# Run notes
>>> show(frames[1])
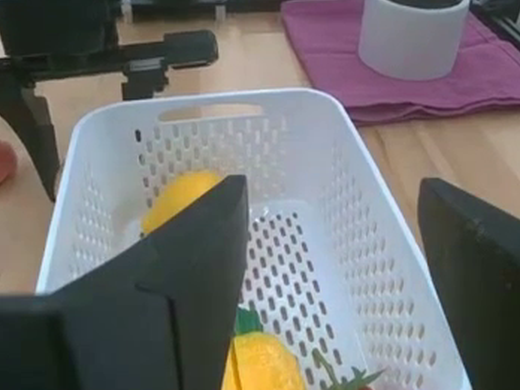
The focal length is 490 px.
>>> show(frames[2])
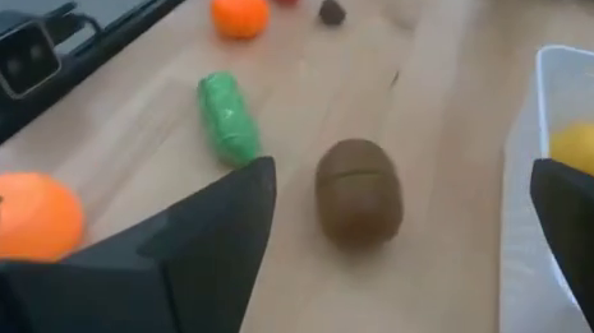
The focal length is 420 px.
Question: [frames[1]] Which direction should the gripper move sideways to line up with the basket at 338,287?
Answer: right

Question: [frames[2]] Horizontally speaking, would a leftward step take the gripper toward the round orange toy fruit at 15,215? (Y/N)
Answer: Y

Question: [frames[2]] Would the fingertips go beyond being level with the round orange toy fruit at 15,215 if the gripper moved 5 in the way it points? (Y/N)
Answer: Y

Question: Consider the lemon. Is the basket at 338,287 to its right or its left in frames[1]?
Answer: right

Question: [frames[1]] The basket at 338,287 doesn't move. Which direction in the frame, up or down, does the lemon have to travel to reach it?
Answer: down

